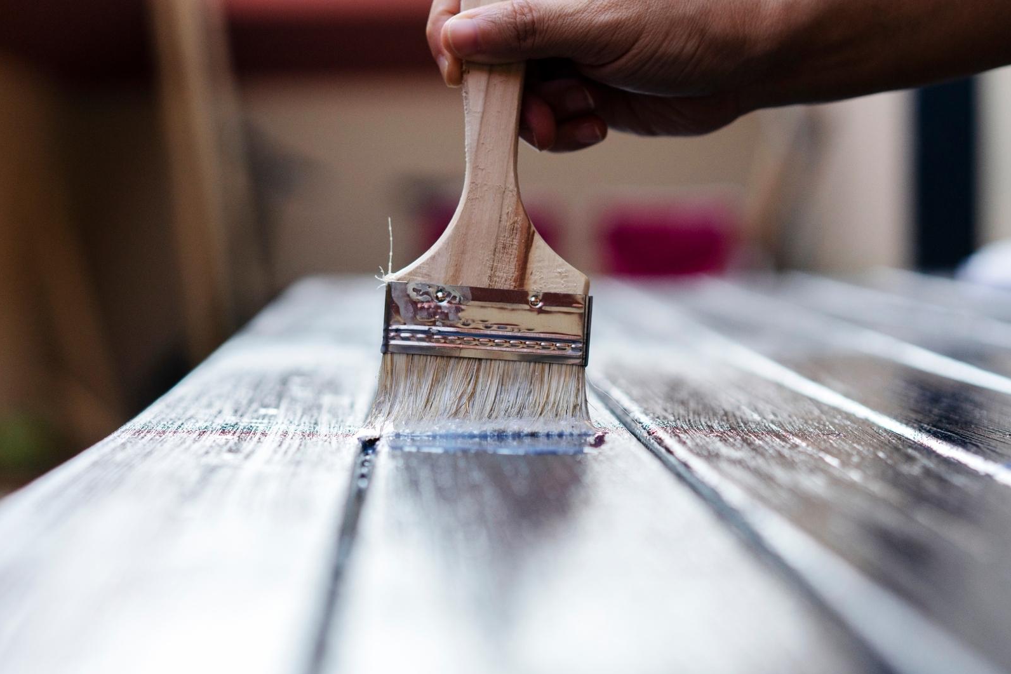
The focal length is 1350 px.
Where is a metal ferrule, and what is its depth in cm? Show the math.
Pixel: (487, 322)
Edges: (385, 314), (588, 330)
Size in the image = √((588 - 385)² + (330 - 314)²) = 204 px
Actual size ≈ 6.9 cm
Depth = focal length × actual size / size in the image = 1350 × 6.9 / 204 = 45.7 cm
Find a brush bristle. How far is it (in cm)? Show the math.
Pixel: (477, 395)
Edges: (376, 392), (584, 397)
Size in the image = √((584 - 376)² + (397 - 392)²) = 208 px
Actual size ≈ 7.0 cm
Depth = focal length × actual size / size in the image = 1350 × 7.0 / 208 = 45.4 cm
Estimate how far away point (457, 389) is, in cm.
45.5
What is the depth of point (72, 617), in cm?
38.0
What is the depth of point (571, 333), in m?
0.459
